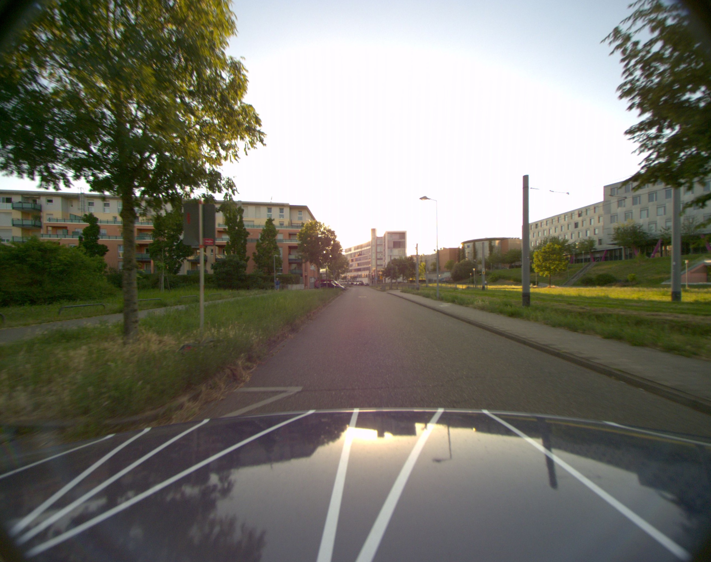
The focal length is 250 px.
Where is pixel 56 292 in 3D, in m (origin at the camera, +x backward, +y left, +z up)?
(-13.29, 15.98, -0.45)

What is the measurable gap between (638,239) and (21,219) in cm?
12419

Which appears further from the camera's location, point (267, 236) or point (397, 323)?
point (267, 236)

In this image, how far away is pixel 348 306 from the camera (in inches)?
642

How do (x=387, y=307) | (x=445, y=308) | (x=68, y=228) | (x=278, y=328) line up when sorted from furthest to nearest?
1. (x=68, y=228)
2. (x=387, y=307)
3. (x=445, y=308)
4. (x=278, y=328)

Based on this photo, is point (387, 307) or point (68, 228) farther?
point (68, 228)

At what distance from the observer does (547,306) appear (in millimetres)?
12033

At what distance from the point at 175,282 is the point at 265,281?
1115 cm

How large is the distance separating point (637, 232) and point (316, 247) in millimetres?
81116

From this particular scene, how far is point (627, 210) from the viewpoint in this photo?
214 ft

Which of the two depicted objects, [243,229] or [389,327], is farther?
[243,229]

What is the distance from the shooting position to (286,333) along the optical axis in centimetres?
753

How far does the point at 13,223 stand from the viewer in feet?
139

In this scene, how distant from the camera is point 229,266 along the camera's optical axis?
1227 inches

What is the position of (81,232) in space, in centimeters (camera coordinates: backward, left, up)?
(-4208, 4639, 867)

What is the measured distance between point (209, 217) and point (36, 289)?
15.9m

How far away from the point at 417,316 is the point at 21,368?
36.6 ft

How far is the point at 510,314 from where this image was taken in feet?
31.7

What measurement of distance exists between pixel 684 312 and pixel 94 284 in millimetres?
30675

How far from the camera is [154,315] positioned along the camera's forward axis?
8.57 metres

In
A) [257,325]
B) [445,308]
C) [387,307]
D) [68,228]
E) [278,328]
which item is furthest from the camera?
[68,228]

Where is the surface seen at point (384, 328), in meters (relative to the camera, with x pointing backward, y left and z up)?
(-8.50, -0.93, -1.53)

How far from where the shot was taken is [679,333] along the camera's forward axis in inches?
277
